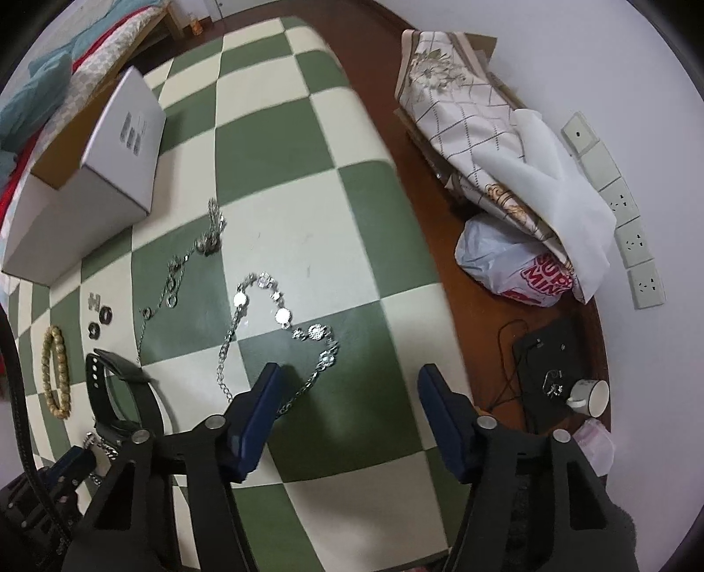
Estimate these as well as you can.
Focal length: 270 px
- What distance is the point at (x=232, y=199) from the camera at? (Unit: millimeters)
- About 145 mm.
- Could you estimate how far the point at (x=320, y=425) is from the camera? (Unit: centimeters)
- About 12.2 cm.
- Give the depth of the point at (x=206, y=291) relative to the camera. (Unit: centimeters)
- About 13.6 cm.
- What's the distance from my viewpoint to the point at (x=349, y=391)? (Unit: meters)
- About 0.125 m.
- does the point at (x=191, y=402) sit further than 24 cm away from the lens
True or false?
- False.
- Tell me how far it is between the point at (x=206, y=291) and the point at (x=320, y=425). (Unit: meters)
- About 0.094 m.
